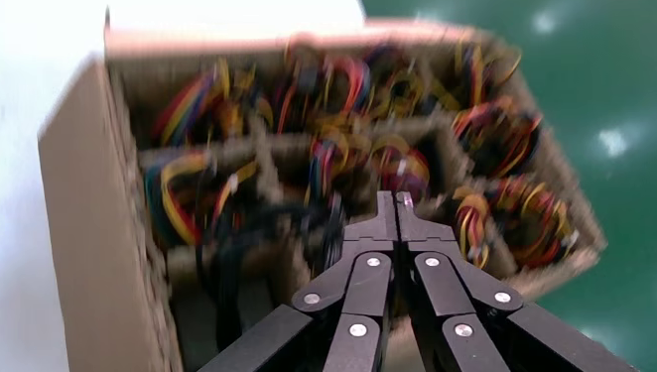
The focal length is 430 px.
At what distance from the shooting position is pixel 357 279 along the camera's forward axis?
108 mm

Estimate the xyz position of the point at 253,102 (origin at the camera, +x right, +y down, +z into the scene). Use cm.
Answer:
(-5.9, -6.6, 35.4)

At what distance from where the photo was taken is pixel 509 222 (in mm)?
409

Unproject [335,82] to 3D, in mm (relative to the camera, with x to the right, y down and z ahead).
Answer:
(7, -86, 364)

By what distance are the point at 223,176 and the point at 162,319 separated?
0.121 metres

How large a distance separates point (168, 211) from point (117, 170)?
0.134ft

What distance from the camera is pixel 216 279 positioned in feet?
1.026

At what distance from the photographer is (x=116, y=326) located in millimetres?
283

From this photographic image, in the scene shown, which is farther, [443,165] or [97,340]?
[443,165]

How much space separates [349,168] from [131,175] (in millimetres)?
167

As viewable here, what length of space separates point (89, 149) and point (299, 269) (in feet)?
0.552

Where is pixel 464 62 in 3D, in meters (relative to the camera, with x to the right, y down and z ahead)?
(0.138, -0.124, 0.431)

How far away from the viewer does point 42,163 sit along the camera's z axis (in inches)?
14.74

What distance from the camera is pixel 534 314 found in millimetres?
90

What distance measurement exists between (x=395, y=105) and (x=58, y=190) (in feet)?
0.953

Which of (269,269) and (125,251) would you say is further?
(269,269)

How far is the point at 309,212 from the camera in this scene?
322mm

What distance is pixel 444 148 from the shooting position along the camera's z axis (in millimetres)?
424

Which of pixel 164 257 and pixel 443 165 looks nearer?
pixel 164 257

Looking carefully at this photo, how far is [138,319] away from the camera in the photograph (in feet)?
0.872

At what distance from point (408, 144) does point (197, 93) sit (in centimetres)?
19.7
